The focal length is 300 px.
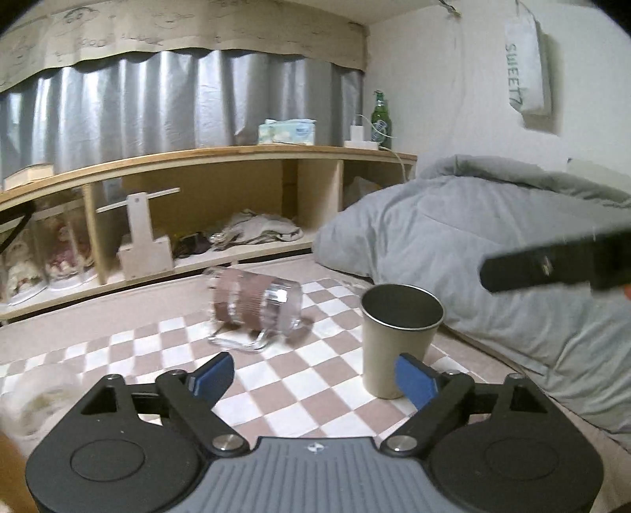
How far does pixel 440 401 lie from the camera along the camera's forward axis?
0.079 meters

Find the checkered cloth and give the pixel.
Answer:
(276,379)

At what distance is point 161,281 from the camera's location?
25.16 inches

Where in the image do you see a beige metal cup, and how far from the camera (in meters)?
[398, 336], 0.238 meters

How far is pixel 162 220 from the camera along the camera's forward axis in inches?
32.16

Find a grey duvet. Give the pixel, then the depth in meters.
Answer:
(493, 245), 0.464 meters

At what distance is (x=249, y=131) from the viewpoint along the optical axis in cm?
92.6

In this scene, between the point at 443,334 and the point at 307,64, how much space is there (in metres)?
1.052

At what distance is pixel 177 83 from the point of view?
0.708 meters

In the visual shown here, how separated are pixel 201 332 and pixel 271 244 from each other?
0.491 m

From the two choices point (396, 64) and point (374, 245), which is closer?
point (374, 245)

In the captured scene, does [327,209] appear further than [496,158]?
Yes

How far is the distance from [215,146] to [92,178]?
48.3cm

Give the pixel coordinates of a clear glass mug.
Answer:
(254, 304)

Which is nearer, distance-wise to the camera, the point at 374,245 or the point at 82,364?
the point at 82,364

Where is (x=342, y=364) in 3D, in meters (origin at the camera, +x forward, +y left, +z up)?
(0.341, -0.032, -0.089)

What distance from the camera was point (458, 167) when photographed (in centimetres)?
71.6

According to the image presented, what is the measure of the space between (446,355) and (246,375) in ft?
0.826

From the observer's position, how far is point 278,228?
2.836 ft

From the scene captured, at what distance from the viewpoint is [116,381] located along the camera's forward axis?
84mm

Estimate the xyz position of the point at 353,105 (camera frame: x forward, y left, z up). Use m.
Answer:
(1.091, -0.167, 0.797)
